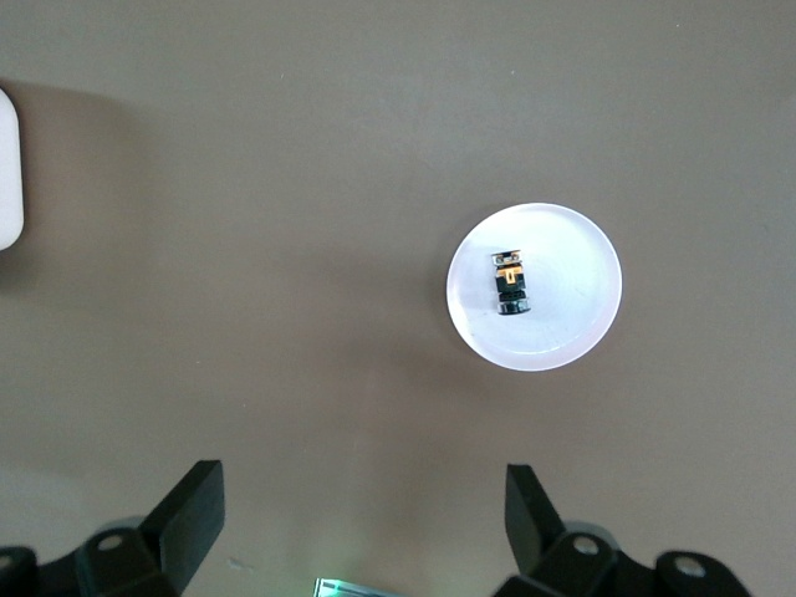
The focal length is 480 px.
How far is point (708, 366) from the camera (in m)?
0.536
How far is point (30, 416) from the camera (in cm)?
64.3
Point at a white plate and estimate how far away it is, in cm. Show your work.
Location: (570, 261)
Edges: (447, 286), (621, 286)
Size in the image = 621 - 447 = 174 px
Physical size: about 18.6 cm
Depth = focal length * physical size / size in the image = 480 * 18.6 / 174 = 51.3 cm
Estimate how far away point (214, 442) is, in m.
0.623
